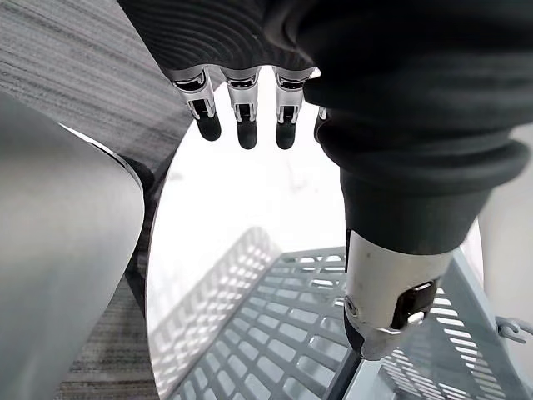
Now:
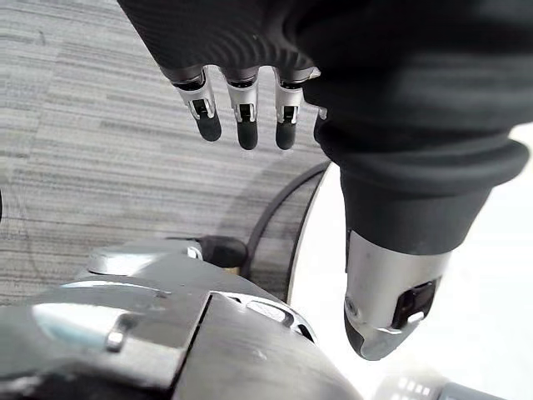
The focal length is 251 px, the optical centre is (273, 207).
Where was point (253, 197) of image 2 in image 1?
[167, 133]
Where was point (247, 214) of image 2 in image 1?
[158, 147]
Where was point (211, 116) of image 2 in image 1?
on the gripper
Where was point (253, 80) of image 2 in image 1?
on the gripper
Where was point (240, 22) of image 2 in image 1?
on the gripper
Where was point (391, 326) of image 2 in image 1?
on the gripper
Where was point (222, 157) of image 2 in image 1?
[141, 88]
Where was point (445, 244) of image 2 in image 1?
on the gripper
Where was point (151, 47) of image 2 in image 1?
on the gripper
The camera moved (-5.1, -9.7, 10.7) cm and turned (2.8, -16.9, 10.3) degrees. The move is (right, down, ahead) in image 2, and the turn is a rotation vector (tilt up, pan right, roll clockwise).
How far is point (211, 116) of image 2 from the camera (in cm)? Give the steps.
Same point in image 1: it moves with the camera, so can't triangulate
Estimated depth ≈ 16.9 cm
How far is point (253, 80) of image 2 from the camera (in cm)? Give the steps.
Same point in image 1: it moves with the camera, so can't triangulate
Estimated depth ≈ 14.9 cm
